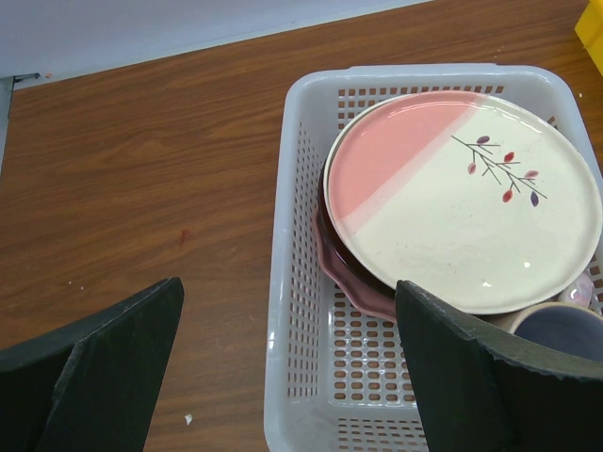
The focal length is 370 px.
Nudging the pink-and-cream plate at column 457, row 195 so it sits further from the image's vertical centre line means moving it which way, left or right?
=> Right.
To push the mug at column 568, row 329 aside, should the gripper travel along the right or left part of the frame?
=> Right.
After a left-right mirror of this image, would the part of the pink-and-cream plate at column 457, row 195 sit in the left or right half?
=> Left.
